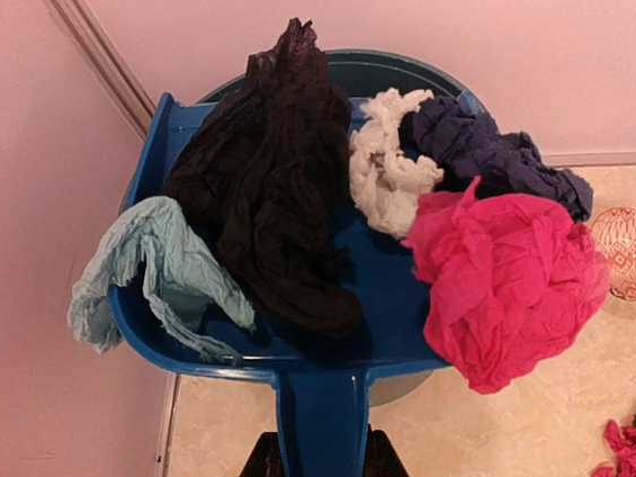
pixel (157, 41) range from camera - 41.3 centimetres.
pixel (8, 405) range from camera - 26.1 centimetres.
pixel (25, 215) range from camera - 31.8 centimetres.
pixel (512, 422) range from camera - 34.7 centimetres.
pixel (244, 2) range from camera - 37.3 centimetres.
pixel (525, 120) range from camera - 47.9 centimetres.
